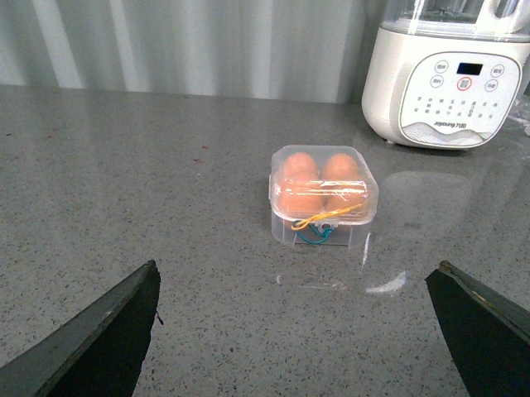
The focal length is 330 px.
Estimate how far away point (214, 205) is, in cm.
36.8
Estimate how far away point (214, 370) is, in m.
0.209
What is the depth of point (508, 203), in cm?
40.1
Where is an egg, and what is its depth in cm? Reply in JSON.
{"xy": [341, 167], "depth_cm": 33.0}
